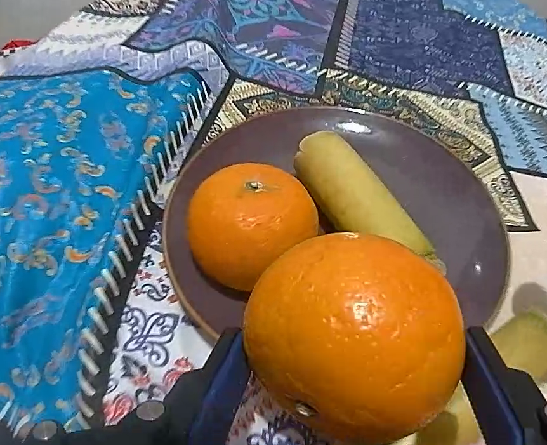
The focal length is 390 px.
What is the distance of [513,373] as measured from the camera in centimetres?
7.5

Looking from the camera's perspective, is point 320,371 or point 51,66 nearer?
point 320,371

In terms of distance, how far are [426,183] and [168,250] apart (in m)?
0.163

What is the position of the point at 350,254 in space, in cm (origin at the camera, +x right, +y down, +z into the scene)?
(1.8, 0.8, 9.3)

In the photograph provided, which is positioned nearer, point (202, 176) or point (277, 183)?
point (277, 183)

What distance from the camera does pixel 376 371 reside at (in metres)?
0.077

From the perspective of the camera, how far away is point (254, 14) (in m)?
0.369

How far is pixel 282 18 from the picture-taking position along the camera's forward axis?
0.379 metres

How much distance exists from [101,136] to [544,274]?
30.1cm

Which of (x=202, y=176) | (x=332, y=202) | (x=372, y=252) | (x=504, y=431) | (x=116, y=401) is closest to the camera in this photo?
(x=504, y=431)

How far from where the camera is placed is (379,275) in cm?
8.8

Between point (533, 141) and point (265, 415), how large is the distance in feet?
1.078

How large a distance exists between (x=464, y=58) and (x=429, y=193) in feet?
0.847

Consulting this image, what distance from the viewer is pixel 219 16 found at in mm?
333

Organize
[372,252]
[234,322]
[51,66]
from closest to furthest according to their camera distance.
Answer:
[372,252]
[234,322]
[51,66]

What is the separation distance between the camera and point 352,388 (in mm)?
77

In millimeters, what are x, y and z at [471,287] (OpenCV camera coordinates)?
(104, 35, 185)

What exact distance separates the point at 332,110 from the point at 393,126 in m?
0.044

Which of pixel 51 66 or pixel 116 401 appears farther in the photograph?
pixel 51 66

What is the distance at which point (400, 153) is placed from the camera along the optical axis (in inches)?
9.87

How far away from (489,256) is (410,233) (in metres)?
0.058

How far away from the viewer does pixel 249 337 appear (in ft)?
0.320

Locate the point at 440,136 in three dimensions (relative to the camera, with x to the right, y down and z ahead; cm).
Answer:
(13.7, -7.3, 29.9)
